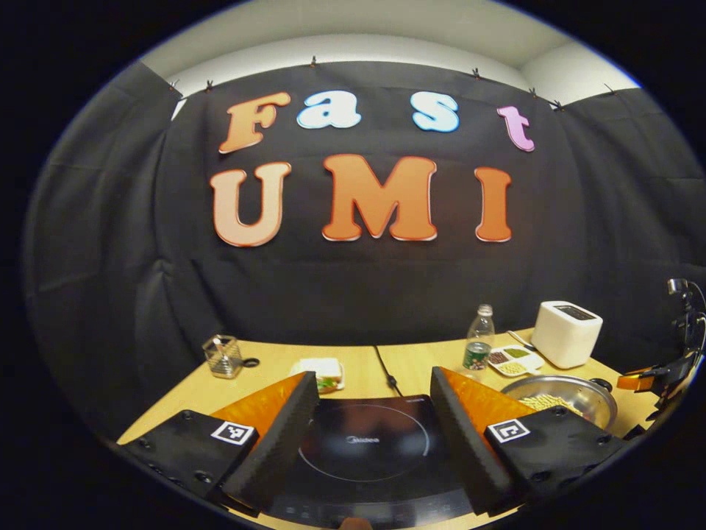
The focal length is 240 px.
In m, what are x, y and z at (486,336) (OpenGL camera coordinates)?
(0.289, -0.176, -0.431)

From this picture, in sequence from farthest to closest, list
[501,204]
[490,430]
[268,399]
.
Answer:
[501,204] > [268,399] > [490,430]

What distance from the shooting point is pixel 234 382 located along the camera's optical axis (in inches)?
19.47

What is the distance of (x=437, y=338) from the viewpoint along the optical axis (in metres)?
0.80

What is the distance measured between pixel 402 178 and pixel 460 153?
274mm

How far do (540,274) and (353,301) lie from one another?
79.2cm

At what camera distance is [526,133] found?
68.7 cm

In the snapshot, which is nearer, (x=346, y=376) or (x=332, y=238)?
(x=346, y=376)

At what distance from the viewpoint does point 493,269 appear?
771 millimetres

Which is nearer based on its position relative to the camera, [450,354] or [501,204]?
[450,354]

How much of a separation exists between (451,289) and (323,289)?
0.45 metres

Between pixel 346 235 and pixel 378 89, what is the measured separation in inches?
28.94

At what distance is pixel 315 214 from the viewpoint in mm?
773

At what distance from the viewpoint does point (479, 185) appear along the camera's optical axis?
0.73 meters

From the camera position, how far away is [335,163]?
749 millimetres

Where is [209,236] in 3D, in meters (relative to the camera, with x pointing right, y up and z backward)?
(-0.575, 0.129, -0.814)

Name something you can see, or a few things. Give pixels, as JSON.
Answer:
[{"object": "cooktop", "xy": [368, 450]}]

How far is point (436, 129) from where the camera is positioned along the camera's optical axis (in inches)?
28.30
